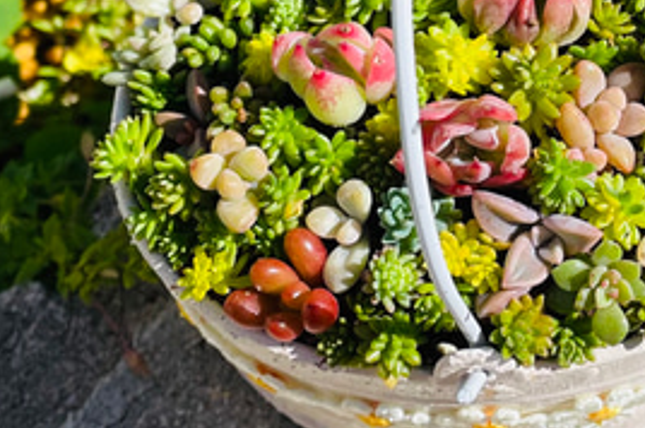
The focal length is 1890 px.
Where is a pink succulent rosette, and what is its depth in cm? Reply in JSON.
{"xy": [472, 145], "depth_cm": 45.8}
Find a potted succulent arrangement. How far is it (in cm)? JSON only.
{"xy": [487, 143], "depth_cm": 45.4}
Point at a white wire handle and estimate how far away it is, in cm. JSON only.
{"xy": [405, 15], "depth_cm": 41.5}
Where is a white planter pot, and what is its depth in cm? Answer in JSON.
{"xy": [540, 390], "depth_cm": 45.9}
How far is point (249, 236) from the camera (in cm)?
46.5
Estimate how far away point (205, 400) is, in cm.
57.5
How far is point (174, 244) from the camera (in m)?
0.473
